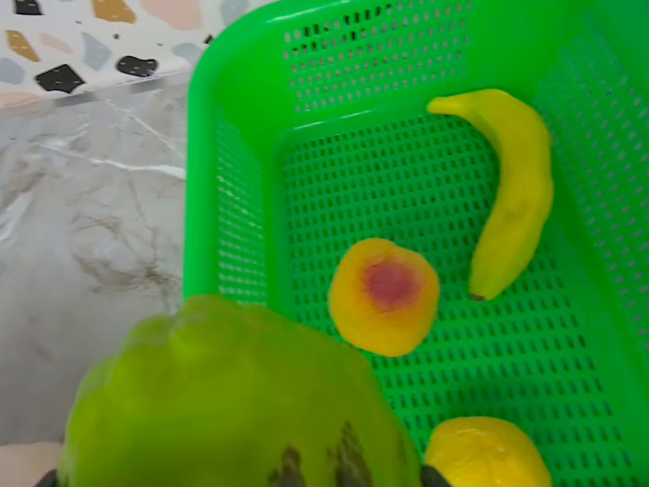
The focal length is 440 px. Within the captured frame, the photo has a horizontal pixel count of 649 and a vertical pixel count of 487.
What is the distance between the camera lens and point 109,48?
43.7 centimetres

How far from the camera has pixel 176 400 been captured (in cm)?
7.3

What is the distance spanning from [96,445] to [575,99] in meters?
0.33

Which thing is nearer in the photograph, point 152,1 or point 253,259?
point 253,259

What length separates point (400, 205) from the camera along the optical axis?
339 millimetres

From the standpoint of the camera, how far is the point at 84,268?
356 mm

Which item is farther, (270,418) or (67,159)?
(67,159)

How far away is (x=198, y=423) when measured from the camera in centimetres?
7.1

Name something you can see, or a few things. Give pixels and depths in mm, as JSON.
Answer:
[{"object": "round yellow fruit", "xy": [489, 476], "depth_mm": 221}]

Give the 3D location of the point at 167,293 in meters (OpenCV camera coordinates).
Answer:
(-0.128, 0.038, 0.337)

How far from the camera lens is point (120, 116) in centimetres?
42.7

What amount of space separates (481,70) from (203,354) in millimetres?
340

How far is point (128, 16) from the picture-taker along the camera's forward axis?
16.18 inches

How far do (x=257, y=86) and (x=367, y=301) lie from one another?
0.598 feet

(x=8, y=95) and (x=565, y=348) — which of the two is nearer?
(x=565, y=348)

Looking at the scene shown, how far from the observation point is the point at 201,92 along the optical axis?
293 mm

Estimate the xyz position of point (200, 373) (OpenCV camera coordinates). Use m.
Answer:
(-0.023, 0.022, 0.076)

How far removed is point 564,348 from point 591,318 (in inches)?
0.92
